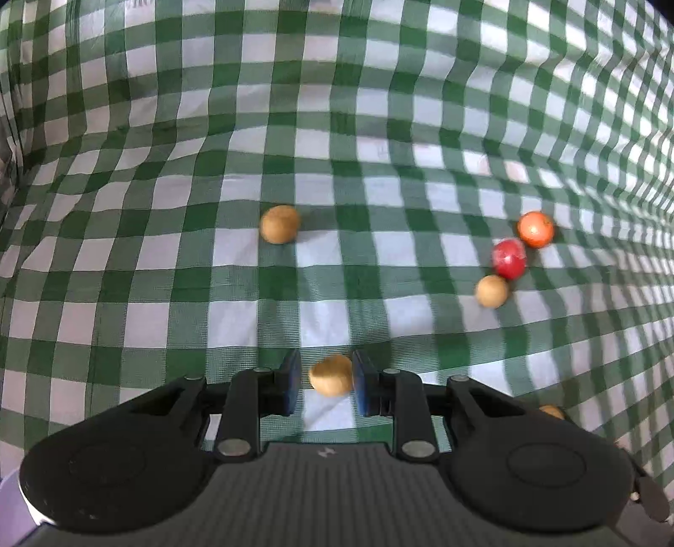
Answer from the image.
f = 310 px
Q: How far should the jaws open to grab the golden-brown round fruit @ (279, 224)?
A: approximately 2.8 cm
